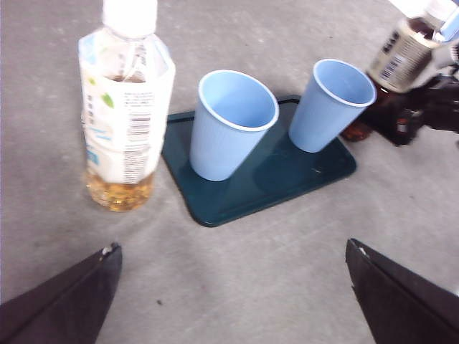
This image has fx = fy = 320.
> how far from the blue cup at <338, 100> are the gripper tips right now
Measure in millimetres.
301 mm.
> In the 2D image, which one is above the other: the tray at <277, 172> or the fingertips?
The tray at <277, 172>.
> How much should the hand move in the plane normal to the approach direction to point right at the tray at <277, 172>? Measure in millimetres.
55 mm right and 77 mm down.
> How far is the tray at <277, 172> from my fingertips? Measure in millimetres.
307 mm.
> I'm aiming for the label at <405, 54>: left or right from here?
Right.
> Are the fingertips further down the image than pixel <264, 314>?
No.
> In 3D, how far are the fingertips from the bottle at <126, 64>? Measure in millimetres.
150 mm.
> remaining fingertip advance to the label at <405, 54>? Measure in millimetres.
315 mm.
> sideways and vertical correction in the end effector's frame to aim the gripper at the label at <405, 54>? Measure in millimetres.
205 mm right and 67 mm up.
